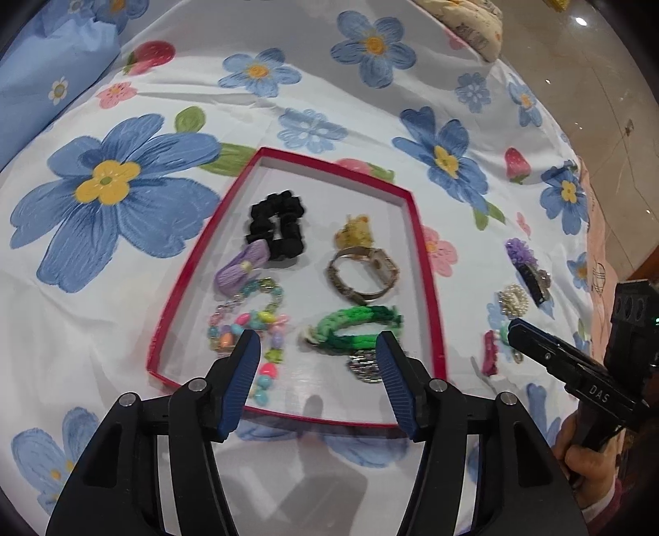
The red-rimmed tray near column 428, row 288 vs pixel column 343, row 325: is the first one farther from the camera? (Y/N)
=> Y
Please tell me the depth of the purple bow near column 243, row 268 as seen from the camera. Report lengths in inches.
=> Around 7.3 in.
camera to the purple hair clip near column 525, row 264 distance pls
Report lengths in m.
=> The purple hair clip near column 525, row 264 sits about 0.366 m away.
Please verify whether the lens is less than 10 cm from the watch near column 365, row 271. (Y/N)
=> N
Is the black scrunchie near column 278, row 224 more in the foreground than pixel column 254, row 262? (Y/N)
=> N
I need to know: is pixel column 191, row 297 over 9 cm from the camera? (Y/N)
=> Y
